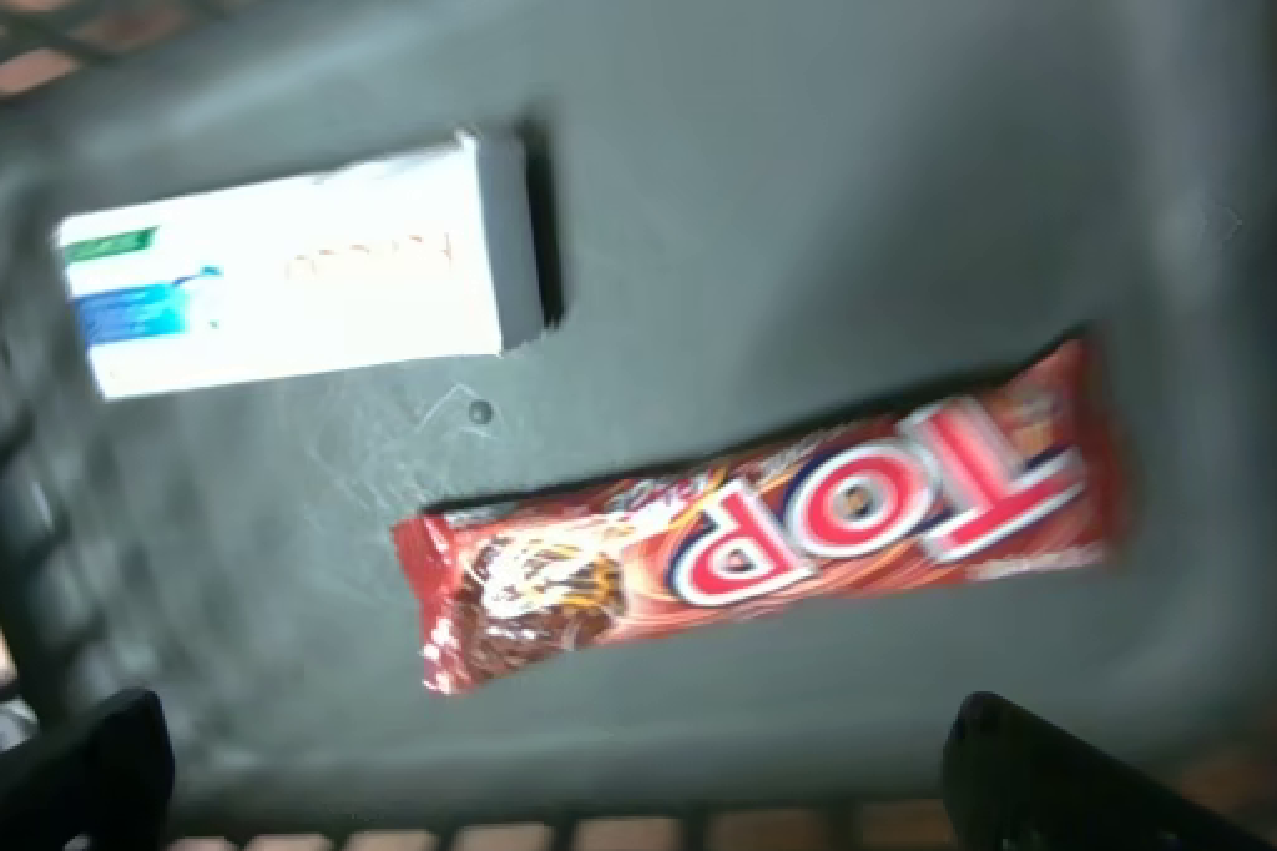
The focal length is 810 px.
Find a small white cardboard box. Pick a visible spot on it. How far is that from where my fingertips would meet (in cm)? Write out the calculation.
Where the fingertips would meet: at (542, 736), depth ≈ 9.5 cm
Small white cardboard box: at (357, 265), depth ≈ 19.1 cm
Forward = object depth − fingertip depth = 19.1 − 9.5 = 9.6 cm
Right of the fingertips ≈ -4.4 cm
Down from the fingertips ≈ -7.7 cm
Straight-line distance = √(forward² + right² + down²) = √(9.6² + (-4.4)² + (-7.7)²) = 13.1 cm
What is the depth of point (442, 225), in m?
0.182
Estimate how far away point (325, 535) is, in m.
0.236
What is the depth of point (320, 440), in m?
0.230
